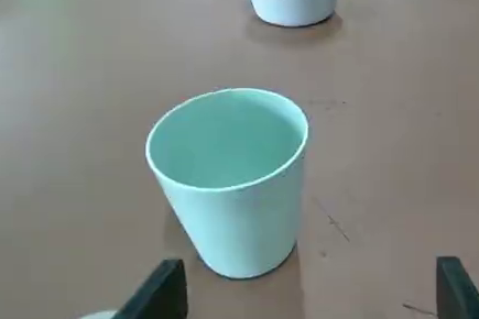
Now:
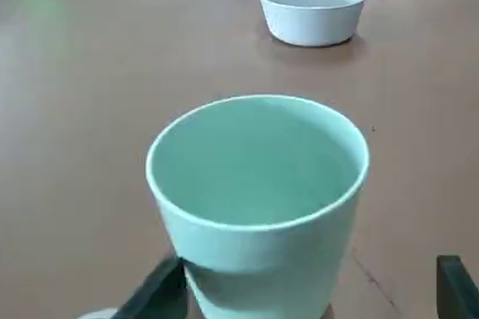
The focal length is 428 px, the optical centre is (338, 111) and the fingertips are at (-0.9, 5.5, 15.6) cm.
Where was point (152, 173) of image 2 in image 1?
[150, 156]
